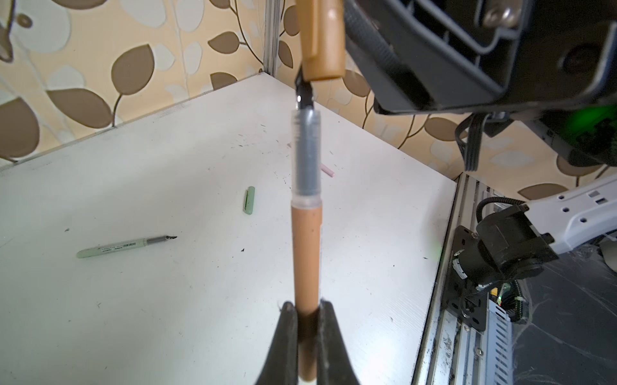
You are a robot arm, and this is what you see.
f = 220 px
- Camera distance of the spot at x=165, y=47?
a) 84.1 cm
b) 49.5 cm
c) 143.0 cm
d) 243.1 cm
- b
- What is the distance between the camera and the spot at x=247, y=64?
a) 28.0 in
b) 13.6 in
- a
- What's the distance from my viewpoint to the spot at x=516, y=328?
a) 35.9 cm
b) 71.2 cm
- a
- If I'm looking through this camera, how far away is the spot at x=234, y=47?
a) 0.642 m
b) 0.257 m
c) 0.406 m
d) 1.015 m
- a
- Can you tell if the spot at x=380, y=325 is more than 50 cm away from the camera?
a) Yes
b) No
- b
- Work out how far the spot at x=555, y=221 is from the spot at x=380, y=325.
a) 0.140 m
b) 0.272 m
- b
